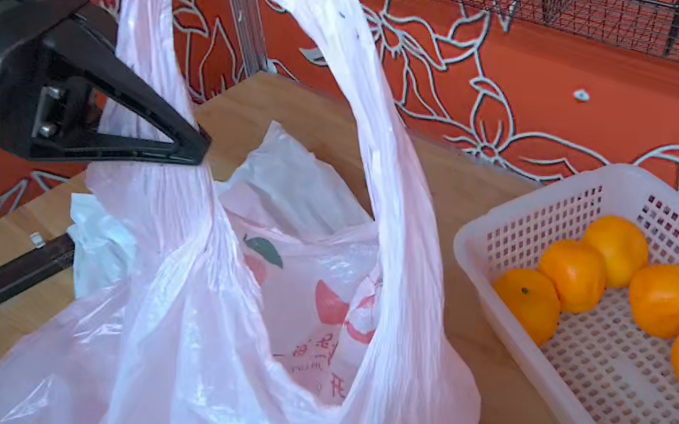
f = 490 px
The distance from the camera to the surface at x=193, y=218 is 30 centimetres.
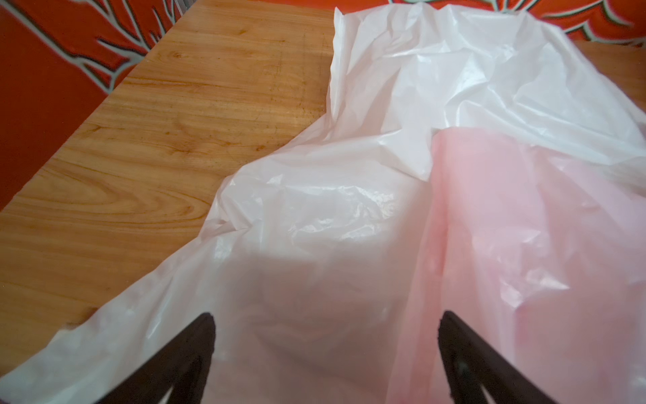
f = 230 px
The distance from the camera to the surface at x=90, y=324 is 10 centimetres.
